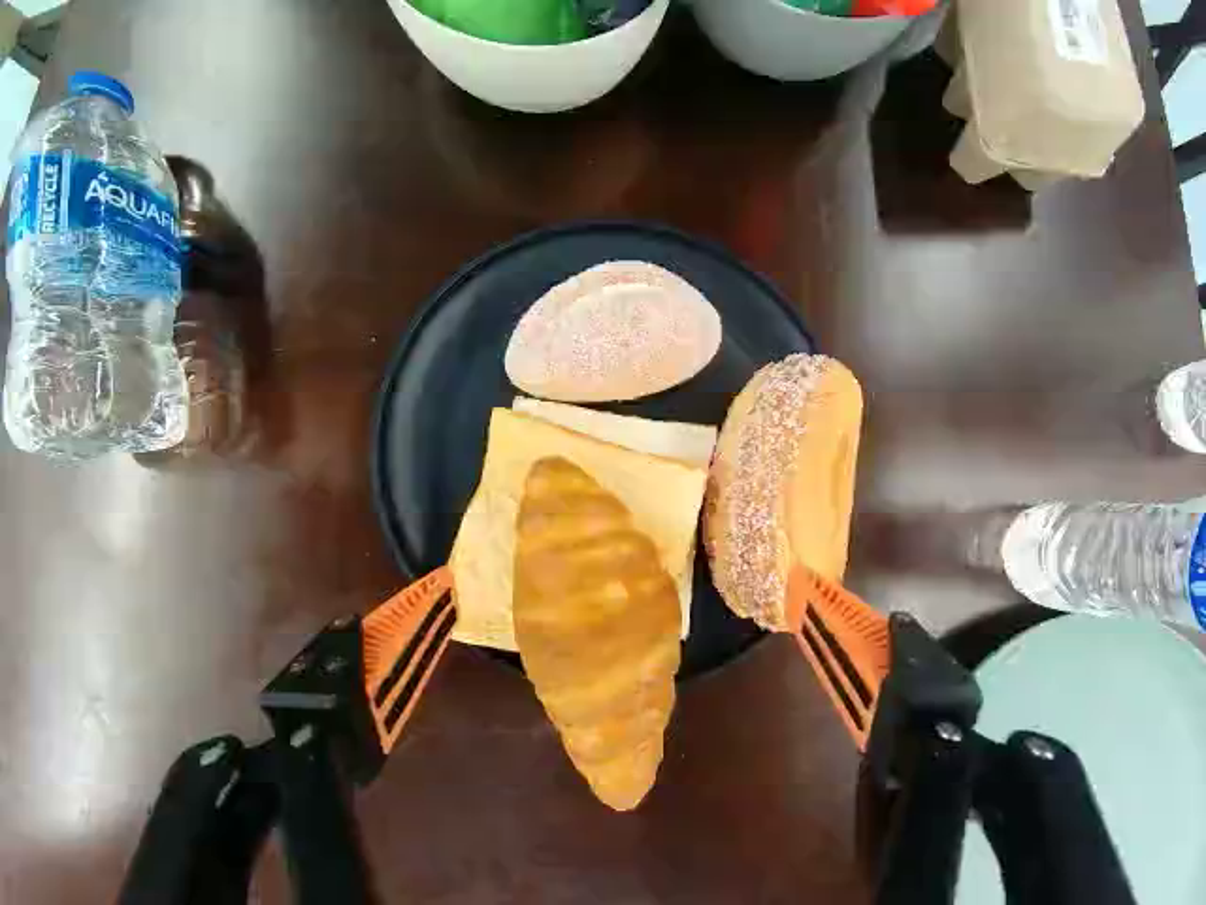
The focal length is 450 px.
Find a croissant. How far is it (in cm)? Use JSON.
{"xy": [600, 651], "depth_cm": 16.5}
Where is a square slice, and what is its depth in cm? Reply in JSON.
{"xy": [481, 519], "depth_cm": 20.7}
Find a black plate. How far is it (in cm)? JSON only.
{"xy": [436, 361], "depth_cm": 24.2}
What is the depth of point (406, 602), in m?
0.152
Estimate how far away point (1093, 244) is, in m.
0.307
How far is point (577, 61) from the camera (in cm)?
22.2
